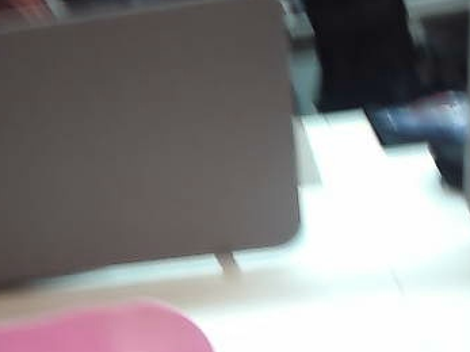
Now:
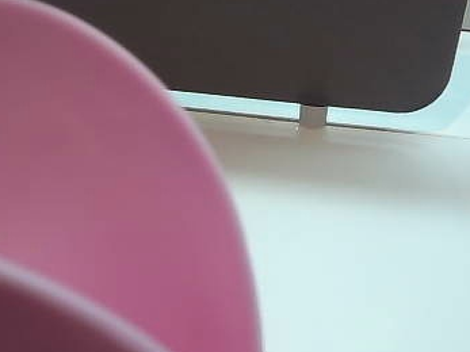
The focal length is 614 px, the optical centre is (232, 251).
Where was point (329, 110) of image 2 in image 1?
[234, 253]
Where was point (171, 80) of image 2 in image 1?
[125, 255]
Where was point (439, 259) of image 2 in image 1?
[314, 327]
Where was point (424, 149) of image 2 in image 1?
[296, 265]
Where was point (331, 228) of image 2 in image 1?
[249, 324]
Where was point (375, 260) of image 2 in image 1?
[278, 336]
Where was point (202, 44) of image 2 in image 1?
[142, 229]
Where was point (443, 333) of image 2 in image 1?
out of view
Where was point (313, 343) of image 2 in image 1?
out of view
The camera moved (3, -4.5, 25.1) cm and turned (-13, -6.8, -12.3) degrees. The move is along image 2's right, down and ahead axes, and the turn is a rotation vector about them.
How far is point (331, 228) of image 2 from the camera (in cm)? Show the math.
Same point in image 1: (249, 324)
Lens distortion: small
Corrected for the turn = (249, 324) rotated by (13, 6.8, 12.3) degrees = (321, 195)
Parallax in y = 195 - 228 = -33 px
Pixels from centre = 195 - 251 = -56 px
Depth = (focal length * move down - pixels from centre * move ahead) / parallax = (614 * (-4.5) - (-56) * 25.1) / (-33) = (-2763 - (-1405.6)) / (-33) = -1357.4 / (-33) = 41.1 cm
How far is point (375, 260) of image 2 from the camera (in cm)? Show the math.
Same point in image 1: (278, 336)
Lens distortion: small
Corrected for the turn = (278, 336) rotated by (13, 6.8, 12.3) degrees = (347, 213)
Parallax in y = 213 - 260 = -47 px
Pixels from centre = 213 - 251 = -38 px
Depth = (focal length * move down - pixels from centre * move ahead) / parallax = (614 * (-4.5) - (-38) * 25.1) / (-47) = (-2763 - (-953.8)) / (-47) = -1809.2 / (-47) = 38.5 cm
